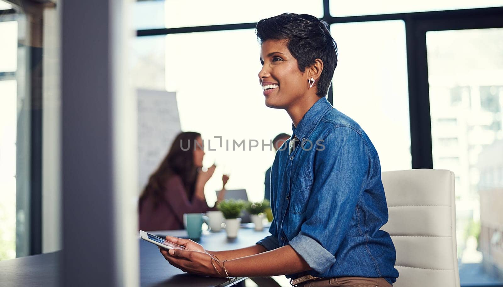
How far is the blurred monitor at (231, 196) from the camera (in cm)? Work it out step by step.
Endpoints: (216, 196), (248, 196)
Actual span ≈ 22.5 cm
Span in pixels = 248 - 216 = 32 px
Focal length ≈ 410 px
Depth = focal length * actual span / span in pixels = 410 * 22.5 / 32 = 288.3 cm
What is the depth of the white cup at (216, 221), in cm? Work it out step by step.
Endpoints: (215, 210), (215, 232)
Actual span ≈ 11.5 cm
Span in pixels = 232 - 210 = 22 px
Depth = focal length * actual span / span in pixels = 410 * 11.5 / 22 = 214.3 cm
